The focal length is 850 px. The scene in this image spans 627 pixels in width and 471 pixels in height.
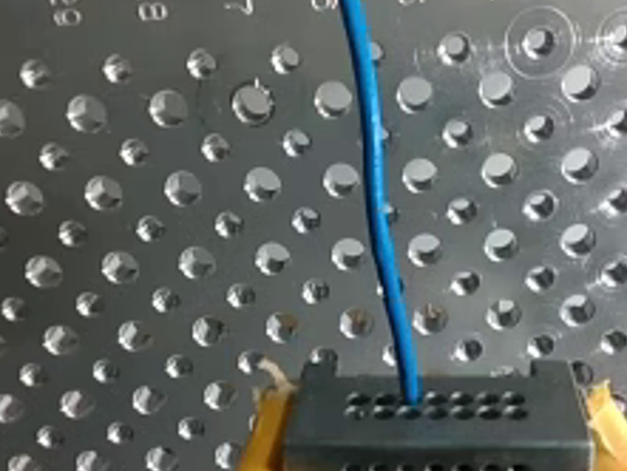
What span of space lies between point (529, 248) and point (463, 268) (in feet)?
0.059

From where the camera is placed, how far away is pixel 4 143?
22.5cm

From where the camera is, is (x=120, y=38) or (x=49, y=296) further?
(x=49, y=296)

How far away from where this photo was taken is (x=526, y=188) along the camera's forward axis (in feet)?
0.701

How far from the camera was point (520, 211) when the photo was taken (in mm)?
216

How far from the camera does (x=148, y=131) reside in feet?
0.721

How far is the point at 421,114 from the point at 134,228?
79 mm

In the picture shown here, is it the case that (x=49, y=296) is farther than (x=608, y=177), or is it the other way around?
(x=49, y=296)

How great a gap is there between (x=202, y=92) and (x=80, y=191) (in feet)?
0.136

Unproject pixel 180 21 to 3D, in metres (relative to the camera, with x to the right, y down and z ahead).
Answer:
(-0.031, -0.050, 0.210)

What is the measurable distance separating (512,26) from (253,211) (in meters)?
0.079

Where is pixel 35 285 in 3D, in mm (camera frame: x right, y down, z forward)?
(-73, 14, 237)

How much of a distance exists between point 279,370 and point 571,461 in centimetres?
13.7

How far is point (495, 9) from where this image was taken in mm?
200

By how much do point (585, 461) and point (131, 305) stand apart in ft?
0.507

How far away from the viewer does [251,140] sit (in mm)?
217

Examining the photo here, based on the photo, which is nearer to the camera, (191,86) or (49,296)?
(191,86)

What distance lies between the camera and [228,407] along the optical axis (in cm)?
24.4

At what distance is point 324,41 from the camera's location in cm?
20.7

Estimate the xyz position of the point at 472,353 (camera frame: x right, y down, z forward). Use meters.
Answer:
(0.044, 0.033, 0.233)

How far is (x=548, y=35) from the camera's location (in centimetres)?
20.2
